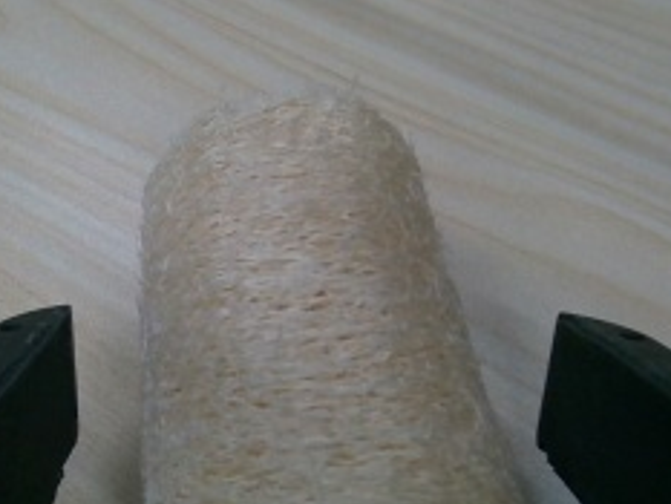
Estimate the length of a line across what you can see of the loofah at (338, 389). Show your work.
True size: about 4.0 cm
Edges: (146, 448), (468, 351)
Size in pixels = sqrt((468 - 146)^2 + (448 - 351)^2) = 336 px
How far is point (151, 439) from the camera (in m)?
0.08
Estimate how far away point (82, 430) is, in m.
0.11
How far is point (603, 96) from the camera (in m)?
0.15
